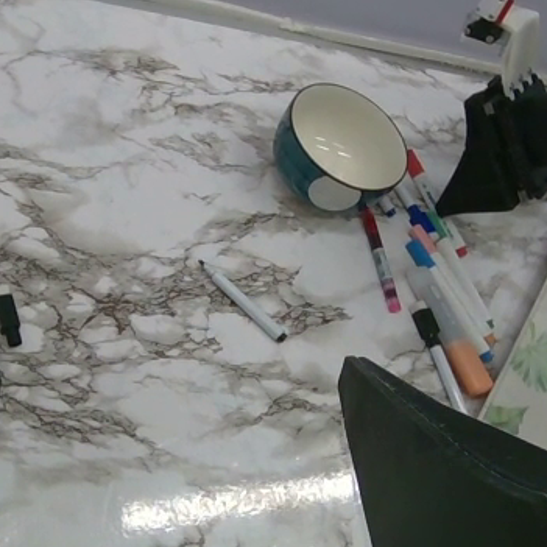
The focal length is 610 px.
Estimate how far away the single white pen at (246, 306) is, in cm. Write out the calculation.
Physical size ≈ 8.3 cm
Endpoints: (201, 266), (283, 338)
Size in pixels = √((283 - 201)² + (338 - 266)²) = 109 px
Distance from the camera = focal length × physical size / size in pixels = 610 × 8.3 / 109 = 46.4 cm
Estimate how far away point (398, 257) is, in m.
0.55
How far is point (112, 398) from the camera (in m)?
0.40
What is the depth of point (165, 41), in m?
0.58
